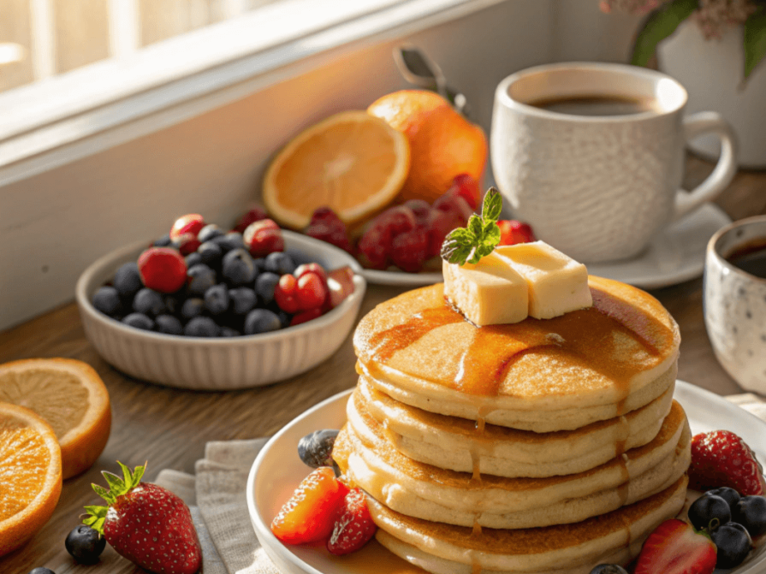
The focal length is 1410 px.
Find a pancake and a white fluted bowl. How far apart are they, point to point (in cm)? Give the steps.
Pancake: pixel (507, 492), depth ≈ 48.7 cm
White fluted bowl: pixel (218, 350), depth ≈ 59.5 cm
Offset in the image plane ≈ 12.4 cm
Depth offset = 59.5 - 48.7 = 10.8 cm
Straight-line distance = √(offset in the image plane² + depth offset²) = √(12.4² + 10.8²) = 16.4 cm
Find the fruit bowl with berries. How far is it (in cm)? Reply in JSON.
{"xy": [221, 304], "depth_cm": 60.7}
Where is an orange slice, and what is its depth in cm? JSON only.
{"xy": [337, 169], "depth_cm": 72.7}
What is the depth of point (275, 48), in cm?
76.3
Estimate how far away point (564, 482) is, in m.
0.489
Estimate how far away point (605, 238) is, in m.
0.694
